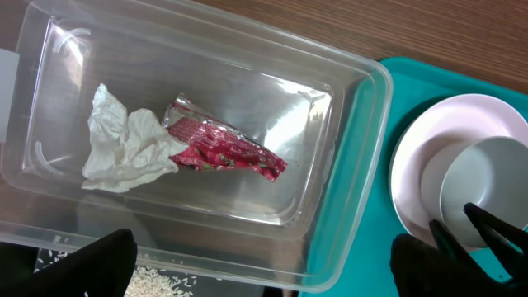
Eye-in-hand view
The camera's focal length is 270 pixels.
Input: Does the TCP fall short of the red wrapper after 10 centimeters along its heading? Reply YES or NO.
Output: YES
Input: Closer to the TCP: the white tissue or the round plate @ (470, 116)?
Output: the white tissue
Input: For alignment with the red wrapper, what lateral step should the arm take, in centimeters? No need to be exact.
Output: left by 4 centimeters
